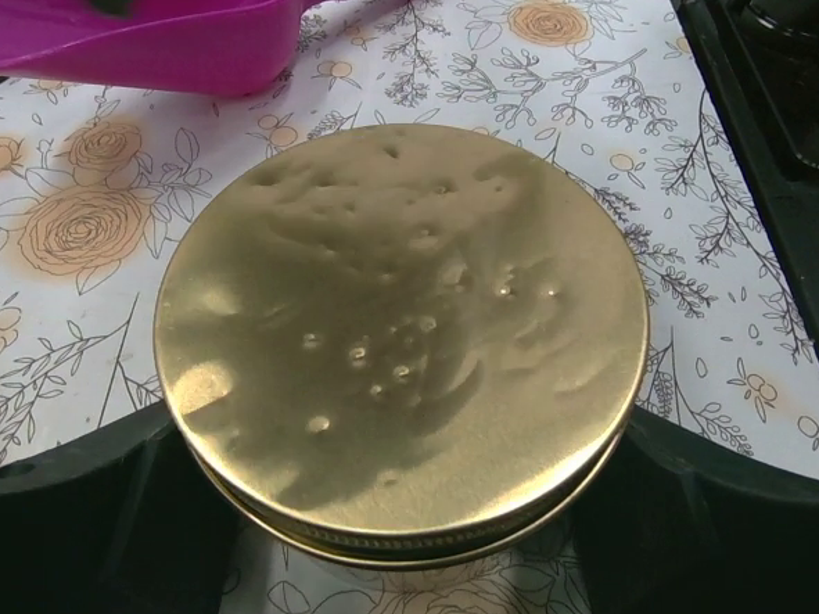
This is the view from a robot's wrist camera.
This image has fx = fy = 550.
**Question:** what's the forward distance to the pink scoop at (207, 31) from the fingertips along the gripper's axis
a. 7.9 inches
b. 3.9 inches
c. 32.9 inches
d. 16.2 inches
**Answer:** b

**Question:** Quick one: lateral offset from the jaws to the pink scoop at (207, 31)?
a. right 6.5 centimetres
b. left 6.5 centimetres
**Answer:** b

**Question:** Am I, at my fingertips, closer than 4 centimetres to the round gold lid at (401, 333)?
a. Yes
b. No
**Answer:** b

